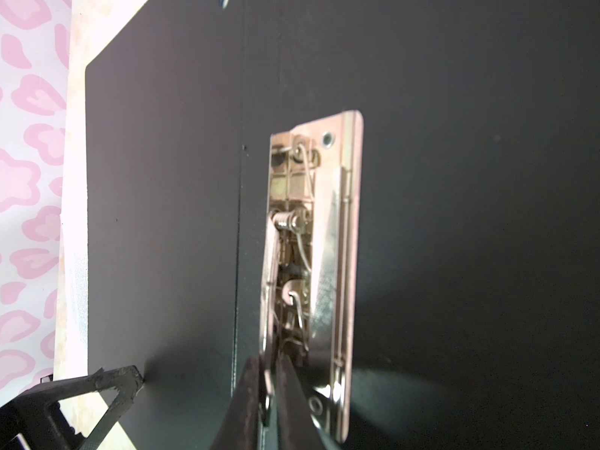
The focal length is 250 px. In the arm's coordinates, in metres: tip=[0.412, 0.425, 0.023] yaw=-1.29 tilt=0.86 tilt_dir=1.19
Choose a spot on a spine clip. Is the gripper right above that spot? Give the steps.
Spine clip: pixel (331, 234)
Going straight down, the gripper lands at: (266, 370)
Offset right in the image ≈ 0.025 m
Offset up in the image ≈ 0.048 m
Image right, in the arm's axes = (cos(yaw), sin(yaw)) = (cos(-1.29), sin(-1.29)) = (0.277, -0.961)
Image up, in the arm's axes = (-sin(yaw), cos(yaw)) = (0.961, 0.277)
Move = offset right × image right + offset up × image up = 0.025 × (0.277, -0.961) + 0.048 × (0.961, 0.277) = (0.053, -0.011) m
Goal = tip + move = (0.412, 0.425) + (0.053, -0.011) = (0.465, 0.414) m
Length of the move = √(0.053² + (-0.011)²) = 0.054 m
Lined up (within 0.02 m)? 0.054 ≥ 0.02, so no
